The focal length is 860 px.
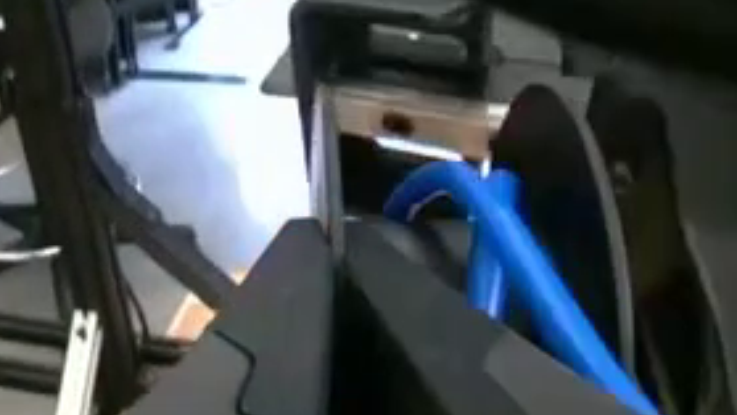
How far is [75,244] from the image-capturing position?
639 mm

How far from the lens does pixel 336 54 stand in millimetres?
163

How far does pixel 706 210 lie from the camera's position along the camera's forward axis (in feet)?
0.402

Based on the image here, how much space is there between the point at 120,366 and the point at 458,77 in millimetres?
615

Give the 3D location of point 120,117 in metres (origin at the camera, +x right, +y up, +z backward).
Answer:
(-0.882, 0.316, -2.919)

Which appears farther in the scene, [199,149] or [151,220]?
[199,149]

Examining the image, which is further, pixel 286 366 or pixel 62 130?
pixel 62 130

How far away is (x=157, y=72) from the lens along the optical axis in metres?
3.206

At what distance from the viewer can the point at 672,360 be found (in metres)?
0.128

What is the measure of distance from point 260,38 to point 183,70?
14.01 inches

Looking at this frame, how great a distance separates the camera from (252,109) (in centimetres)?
292.7

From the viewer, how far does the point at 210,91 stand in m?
3.060

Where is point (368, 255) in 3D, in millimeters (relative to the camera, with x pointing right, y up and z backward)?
(0, -5, -93)

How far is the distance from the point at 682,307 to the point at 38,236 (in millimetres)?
2157

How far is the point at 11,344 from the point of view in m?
0.787

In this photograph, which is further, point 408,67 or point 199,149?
point 199,149

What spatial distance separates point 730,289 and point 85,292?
2.017ft
